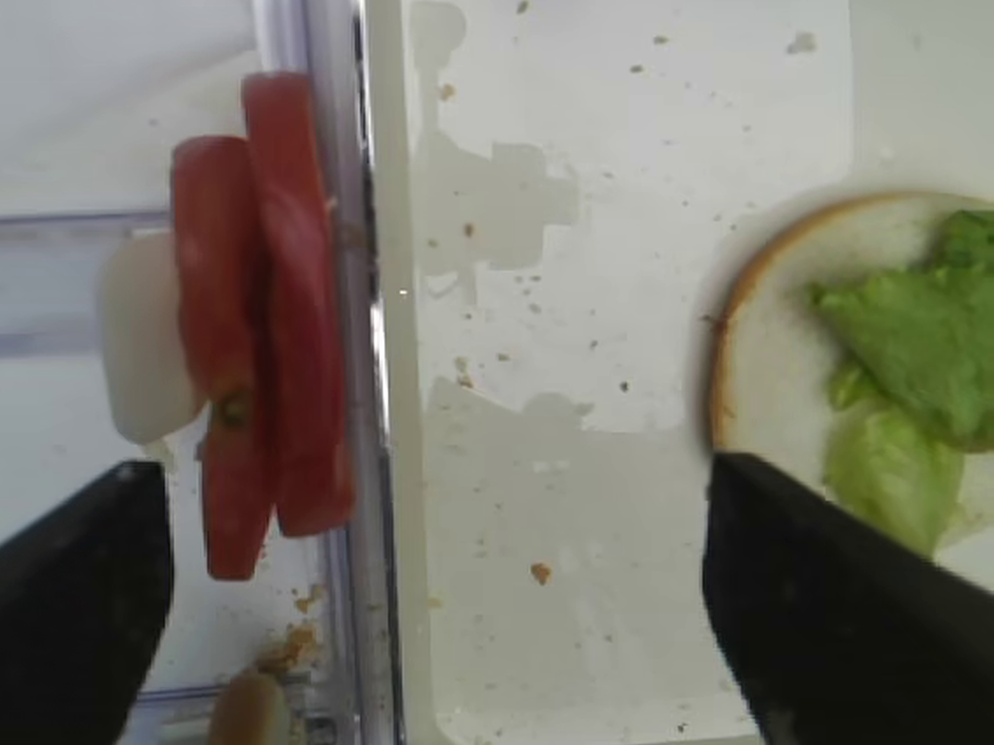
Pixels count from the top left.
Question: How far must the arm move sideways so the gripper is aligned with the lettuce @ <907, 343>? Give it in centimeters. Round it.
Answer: Around 10 cm right.

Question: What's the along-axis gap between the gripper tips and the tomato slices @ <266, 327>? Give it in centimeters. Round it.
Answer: Something like 5 cm.

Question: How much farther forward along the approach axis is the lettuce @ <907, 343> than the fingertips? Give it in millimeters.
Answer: Close to 72 mm.

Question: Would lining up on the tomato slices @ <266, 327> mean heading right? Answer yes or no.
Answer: no

